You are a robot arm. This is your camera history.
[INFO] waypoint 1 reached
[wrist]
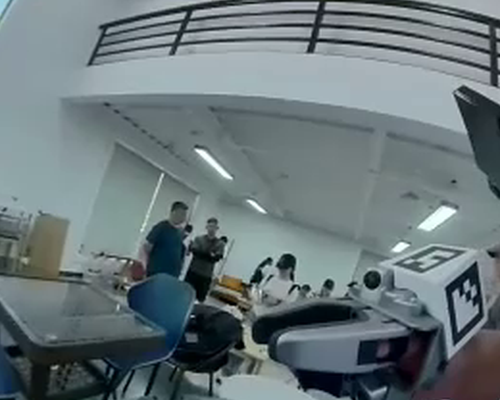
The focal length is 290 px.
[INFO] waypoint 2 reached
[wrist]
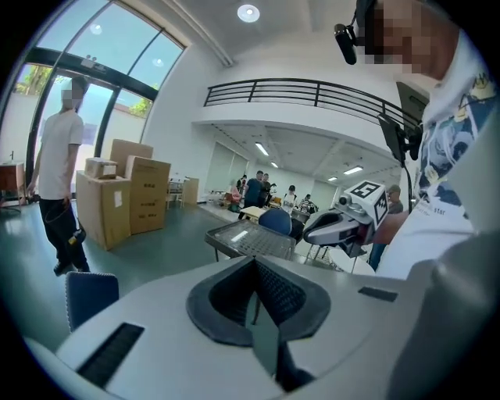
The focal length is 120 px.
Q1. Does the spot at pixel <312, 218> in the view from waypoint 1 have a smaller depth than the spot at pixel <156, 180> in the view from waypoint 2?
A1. no

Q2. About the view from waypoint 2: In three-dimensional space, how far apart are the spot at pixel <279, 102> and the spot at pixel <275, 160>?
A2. 3.51 m

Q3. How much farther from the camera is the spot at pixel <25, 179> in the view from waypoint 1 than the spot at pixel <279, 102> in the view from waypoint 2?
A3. 1.28 m

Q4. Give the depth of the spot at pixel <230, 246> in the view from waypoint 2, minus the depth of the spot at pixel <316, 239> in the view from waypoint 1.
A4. -5.15 m

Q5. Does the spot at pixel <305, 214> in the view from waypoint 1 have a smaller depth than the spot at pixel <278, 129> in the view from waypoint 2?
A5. no

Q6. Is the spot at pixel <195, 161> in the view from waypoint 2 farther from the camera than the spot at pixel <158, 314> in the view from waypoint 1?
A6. yes

